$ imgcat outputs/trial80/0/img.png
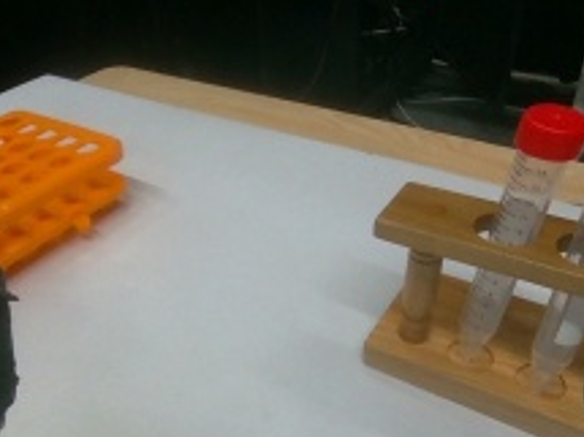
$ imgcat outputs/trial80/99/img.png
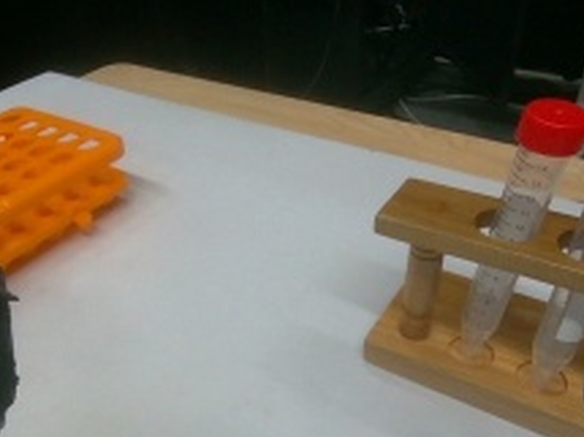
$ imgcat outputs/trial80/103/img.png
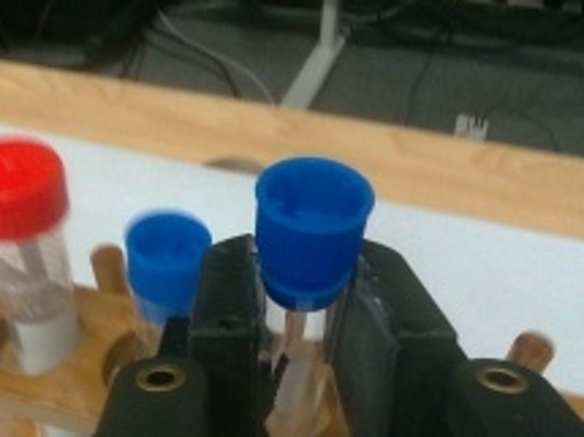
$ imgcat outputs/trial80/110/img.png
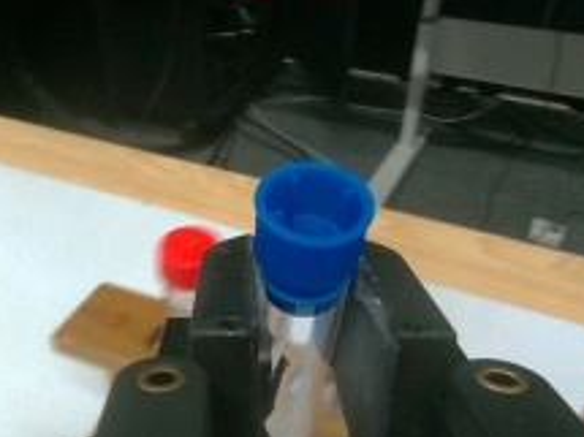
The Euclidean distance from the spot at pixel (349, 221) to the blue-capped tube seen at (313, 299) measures 1.2 cm.
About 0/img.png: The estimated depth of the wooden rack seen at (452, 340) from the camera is 27.6 cm.
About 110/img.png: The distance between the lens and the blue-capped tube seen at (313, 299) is 8.0 cm.
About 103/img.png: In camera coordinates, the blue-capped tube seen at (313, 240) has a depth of 7.4 cm.
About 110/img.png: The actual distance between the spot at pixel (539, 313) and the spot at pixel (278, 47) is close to 193.4 cm.
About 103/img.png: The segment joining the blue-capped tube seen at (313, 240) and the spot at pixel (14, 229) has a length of 6.3 cm.
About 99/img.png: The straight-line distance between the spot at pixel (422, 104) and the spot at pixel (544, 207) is 187.0 cm.
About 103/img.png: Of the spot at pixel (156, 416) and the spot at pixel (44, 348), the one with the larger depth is the spot at pixel (44, 348).
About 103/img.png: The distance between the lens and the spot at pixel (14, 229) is 10.6 cm.
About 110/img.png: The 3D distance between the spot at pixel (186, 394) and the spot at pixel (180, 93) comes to 165.4 cm.
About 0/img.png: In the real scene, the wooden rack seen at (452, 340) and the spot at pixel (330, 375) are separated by 5.9 cm, point to point.
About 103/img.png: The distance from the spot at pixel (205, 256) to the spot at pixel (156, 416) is 3.6 cm.
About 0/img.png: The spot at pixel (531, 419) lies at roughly 24.9 cm from the camera.
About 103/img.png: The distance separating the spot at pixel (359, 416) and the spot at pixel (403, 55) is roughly 171.2 cm.
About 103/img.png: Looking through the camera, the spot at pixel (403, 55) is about 170.3 cm away.
